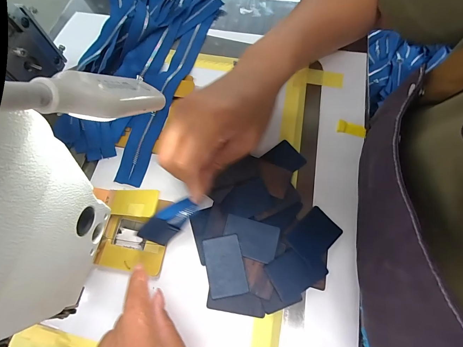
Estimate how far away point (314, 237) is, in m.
0.251
